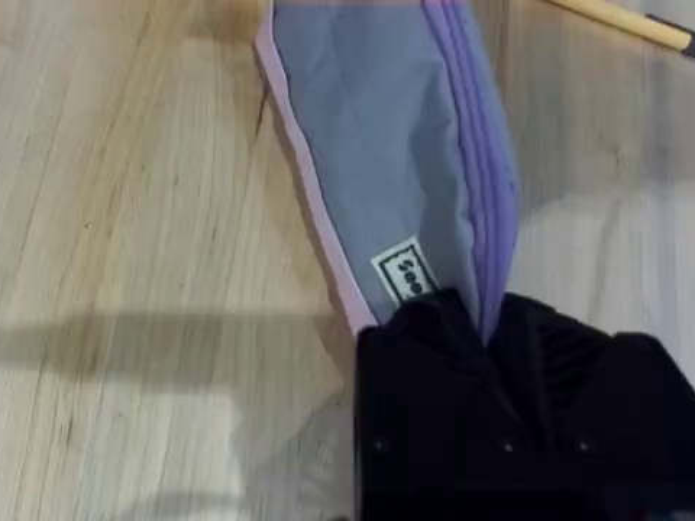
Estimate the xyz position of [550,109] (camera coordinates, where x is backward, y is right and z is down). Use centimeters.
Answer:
(-31.6, 12.2, -9.0)

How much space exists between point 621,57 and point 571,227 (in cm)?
12.6

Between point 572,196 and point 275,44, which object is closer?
point 275,44

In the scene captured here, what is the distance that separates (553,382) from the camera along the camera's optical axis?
5.74 inches

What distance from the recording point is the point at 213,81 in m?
0.27

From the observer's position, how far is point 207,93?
27.1cm

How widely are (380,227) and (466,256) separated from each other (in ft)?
0.12

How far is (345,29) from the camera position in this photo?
0.650ft

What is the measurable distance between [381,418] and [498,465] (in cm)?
3.0

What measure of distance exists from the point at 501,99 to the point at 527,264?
3.90 inches

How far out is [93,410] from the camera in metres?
0.23

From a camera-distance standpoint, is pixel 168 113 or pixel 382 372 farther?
pixel 168 113

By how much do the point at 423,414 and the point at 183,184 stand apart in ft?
0.58

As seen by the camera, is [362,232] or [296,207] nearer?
[362,232]

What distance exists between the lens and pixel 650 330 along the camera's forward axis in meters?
0.30

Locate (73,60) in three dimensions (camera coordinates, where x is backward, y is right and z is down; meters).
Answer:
(-0.260, -0.135, -0.099)

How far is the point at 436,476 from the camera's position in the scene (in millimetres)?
111

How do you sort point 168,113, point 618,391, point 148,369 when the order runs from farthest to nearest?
1. point 168,113
2. point 148,369
3. point 618,391

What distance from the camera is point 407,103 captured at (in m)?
0.19

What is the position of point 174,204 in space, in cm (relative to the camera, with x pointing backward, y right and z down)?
(-25.5, -8.4, -2.7)

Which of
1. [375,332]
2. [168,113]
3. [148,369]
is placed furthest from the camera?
[168,113]

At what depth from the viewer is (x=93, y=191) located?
0.25 m

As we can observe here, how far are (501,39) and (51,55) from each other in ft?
0.81
